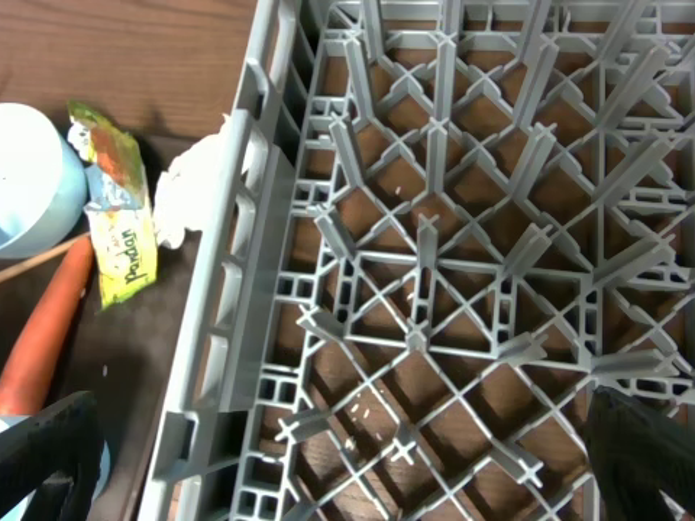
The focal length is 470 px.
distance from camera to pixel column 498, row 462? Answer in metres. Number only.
0.249
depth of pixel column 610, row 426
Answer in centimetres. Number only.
8.3
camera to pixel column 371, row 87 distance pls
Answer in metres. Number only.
0.305
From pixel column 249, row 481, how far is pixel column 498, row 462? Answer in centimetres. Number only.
14.8
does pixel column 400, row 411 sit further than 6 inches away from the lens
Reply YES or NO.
YES
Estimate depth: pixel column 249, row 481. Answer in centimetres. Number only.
28.6
